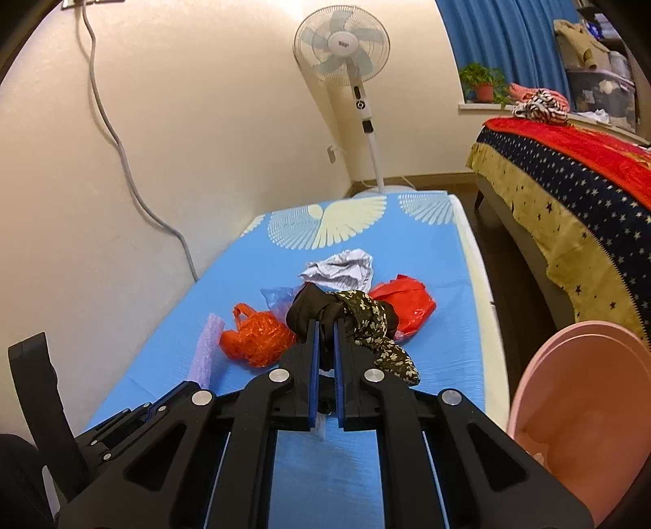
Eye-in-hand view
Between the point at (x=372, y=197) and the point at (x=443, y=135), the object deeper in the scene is the point at (x=443, y=135).
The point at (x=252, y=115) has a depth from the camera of 61 cm.
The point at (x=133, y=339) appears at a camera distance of 30 cm.
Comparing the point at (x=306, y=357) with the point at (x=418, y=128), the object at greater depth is the point at (x=418, y=128).
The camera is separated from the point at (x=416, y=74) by 102 cm.
